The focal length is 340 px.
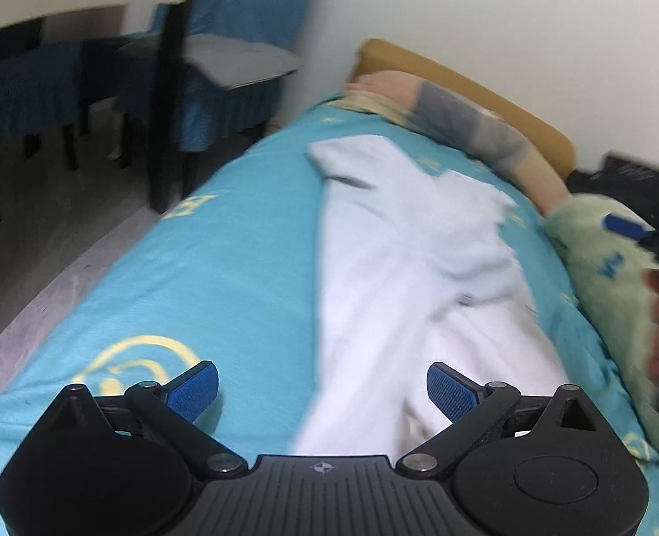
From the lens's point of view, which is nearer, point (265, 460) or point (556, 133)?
point (265, 460)

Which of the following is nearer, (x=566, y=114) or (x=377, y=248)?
(x=377, y=248)

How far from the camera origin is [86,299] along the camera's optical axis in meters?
0.20

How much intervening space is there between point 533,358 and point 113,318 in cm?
32.7

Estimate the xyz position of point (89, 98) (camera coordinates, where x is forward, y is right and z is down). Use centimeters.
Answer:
(91.2, -90.4, -66.2)

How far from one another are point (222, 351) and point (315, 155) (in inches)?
11.03

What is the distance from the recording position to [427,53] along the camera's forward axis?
963 millimetres

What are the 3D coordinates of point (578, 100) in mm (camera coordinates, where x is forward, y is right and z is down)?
(858, 915, -628)

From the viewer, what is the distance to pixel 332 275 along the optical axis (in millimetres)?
244

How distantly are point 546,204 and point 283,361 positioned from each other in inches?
30.49

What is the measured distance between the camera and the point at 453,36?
89.9 cm

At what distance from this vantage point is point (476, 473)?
0.05m

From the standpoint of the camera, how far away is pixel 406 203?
0.34 m

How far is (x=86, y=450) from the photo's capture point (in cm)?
5.0

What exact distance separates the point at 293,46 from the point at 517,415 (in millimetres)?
1122

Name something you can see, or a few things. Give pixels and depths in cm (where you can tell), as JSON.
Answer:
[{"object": "white shirt", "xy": [392, 286], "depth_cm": 24.4}, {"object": "headboard", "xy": [469, 93]}, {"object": "turquoise bedsheet", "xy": [231, 264], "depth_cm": 24.9}]

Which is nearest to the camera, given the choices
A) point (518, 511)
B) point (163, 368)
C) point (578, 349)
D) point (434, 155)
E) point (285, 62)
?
point (518, 511)

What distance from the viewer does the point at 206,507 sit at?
0.04 metres
